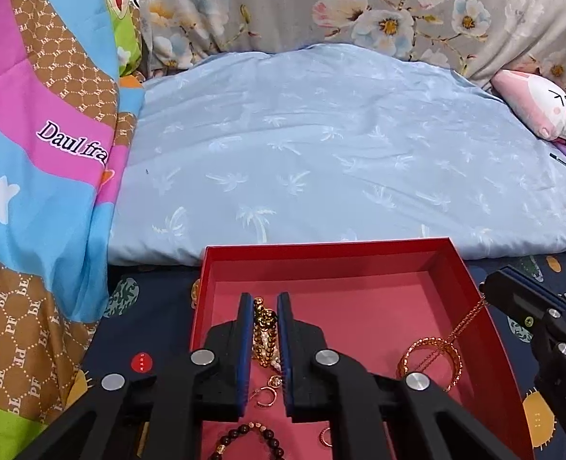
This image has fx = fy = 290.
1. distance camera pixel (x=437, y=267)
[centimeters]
Its depth is about 28 centimeters.
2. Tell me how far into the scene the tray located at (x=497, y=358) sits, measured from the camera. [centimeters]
17 centimeters from the camera.
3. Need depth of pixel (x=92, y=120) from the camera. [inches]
13 inches, roughly.
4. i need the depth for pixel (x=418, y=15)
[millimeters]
Somewhere near 695 millimeters.
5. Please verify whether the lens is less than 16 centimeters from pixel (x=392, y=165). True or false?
False
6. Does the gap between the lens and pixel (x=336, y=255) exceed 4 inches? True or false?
True
